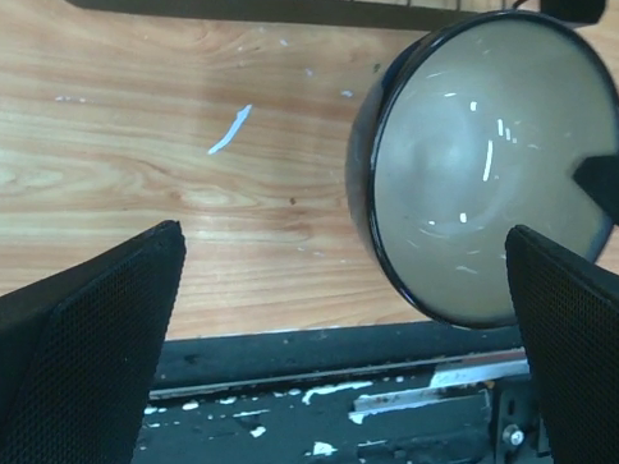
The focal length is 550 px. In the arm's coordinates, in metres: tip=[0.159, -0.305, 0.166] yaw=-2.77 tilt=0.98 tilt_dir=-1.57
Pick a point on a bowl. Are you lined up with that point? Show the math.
Bowl: pixel (490, 108)
Spot straight below the gripper: (202, 204)
Error right in the image ≈ 0.102 m
Error up in the image ≈ 0.048 m
Image right, in the arm's axes = (cos(yaw), sin(yaw)) = (cos(-2.77), sin(-2.77)) = (-0.932, -0.363)
Image up, in the arm's axes = (-sin(yaw), cos(yaw)) = (0.363, -0.932)
Move = error right · image right + error up · image up = 0.102 · (-0.932, -0.363) + 0.048 · (0.363, -0.932) = (-0.078, -0.082) m
Target = tip + move = (0.159, -0.305) + (-0.078, -0.082) = (0.081, -0.387) m
Distance to move = √((-0.078)² + (-0.082)²) = 0.113 m
Lined up (within 0.02 m)? 0.113 ≥ 0.02, so no
